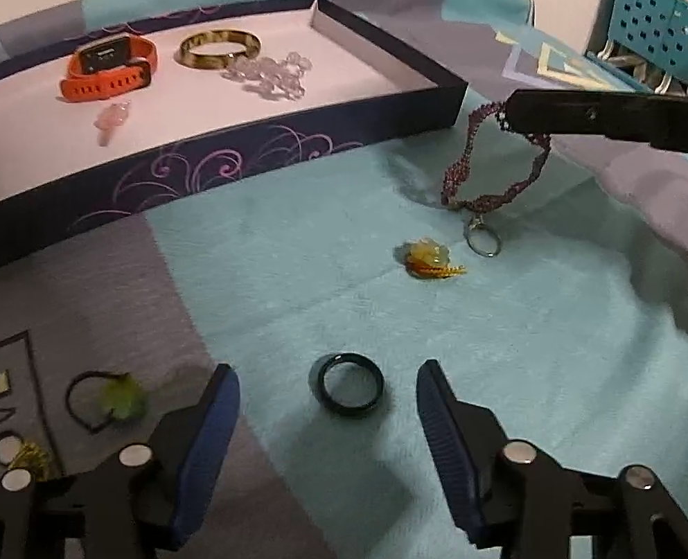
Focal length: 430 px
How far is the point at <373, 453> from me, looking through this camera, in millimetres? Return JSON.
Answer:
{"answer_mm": 126}
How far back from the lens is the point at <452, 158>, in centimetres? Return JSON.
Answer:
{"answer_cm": 23.2}
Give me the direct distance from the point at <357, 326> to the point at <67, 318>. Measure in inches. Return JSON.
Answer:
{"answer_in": 4.4}
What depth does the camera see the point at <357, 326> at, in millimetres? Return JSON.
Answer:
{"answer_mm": 155}
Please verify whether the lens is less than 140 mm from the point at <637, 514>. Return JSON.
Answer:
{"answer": true}
